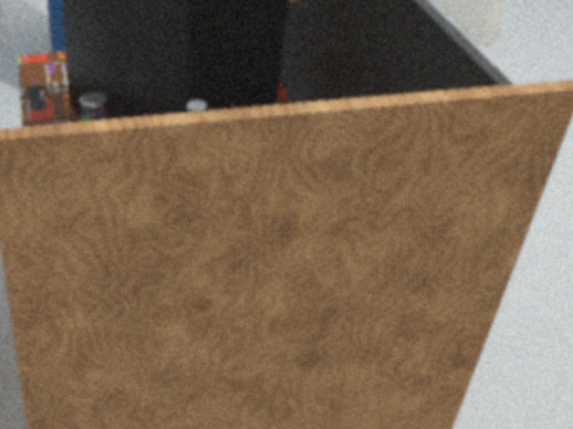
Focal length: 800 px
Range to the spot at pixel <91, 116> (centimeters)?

157 centimetres

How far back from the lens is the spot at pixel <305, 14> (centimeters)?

189 centimetres

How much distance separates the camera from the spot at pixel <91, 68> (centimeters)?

163 centimetres

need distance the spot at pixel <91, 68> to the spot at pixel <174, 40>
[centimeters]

35 centimetres

